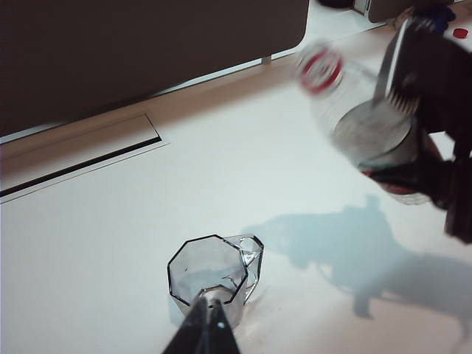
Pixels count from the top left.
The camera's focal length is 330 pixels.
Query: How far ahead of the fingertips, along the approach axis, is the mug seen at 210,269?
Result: 8.9 in or so.
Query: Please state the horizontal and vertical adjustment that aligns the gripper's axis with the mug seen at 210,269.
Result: You'd move 1.2 in left and 8.0 in down.
